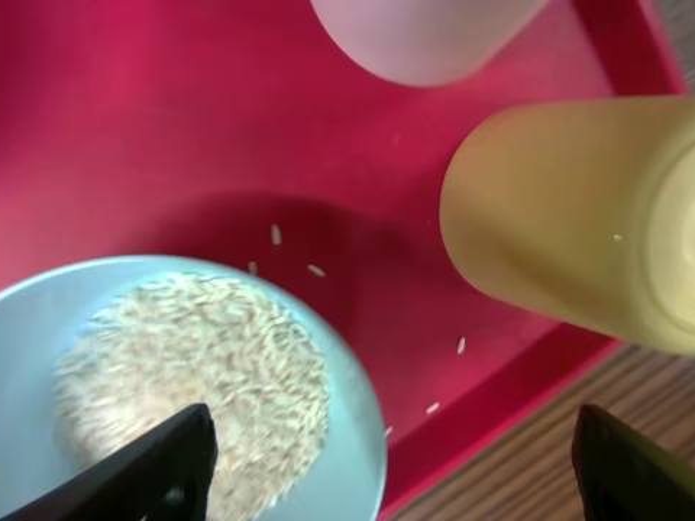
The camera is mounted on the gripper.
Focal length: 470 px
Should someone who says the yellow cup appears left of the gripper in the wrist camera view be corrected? yes
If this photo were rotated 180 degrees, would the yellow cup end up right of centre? no
